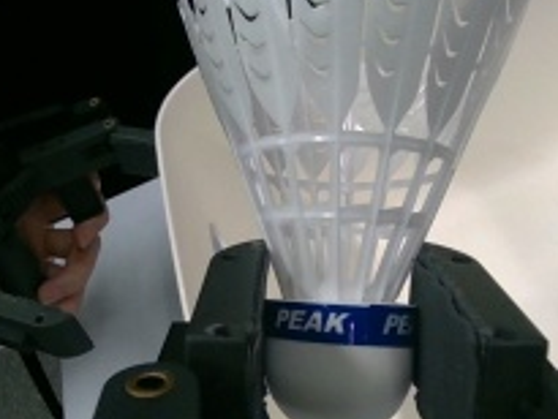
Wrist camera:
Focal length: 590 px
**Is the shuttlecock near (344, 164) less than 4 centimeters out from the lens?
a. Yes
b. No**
b

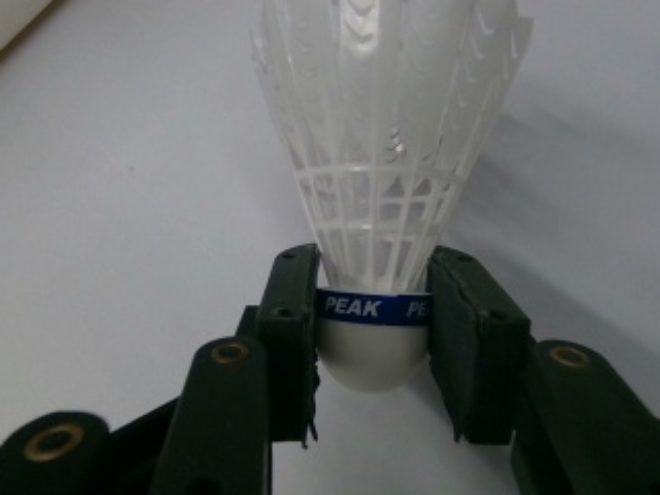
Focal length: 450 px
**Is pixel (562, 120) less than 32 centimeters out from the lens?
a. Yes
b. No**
a

